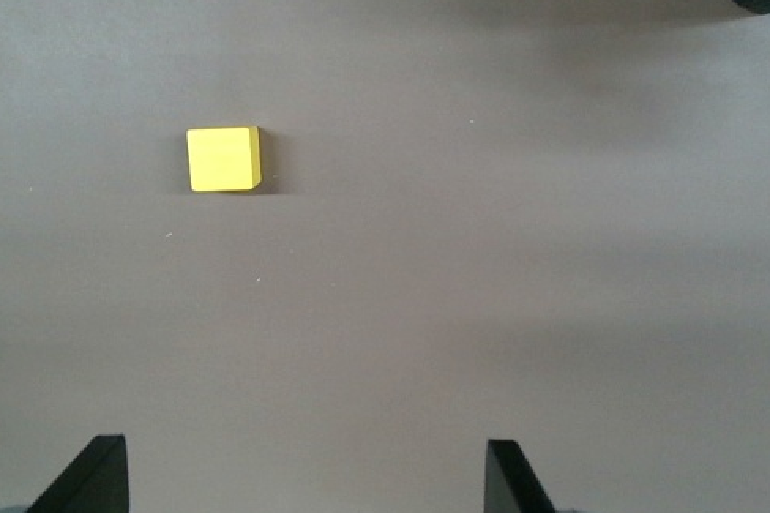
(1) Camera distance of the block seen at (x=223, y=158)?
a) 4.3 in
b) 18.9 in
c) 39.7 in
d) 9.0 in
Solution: b) 18.9 in
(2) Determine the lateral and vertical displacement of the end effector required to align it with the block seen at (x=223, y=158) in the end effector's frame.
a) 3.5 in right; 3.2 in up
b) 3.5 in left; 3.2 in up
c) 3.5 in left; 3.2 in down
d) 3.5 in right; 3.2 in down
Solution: b) 3.5 in left; 3.2 in up
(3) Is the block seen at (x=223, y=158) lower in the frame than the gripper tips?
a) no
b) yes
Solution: a) no
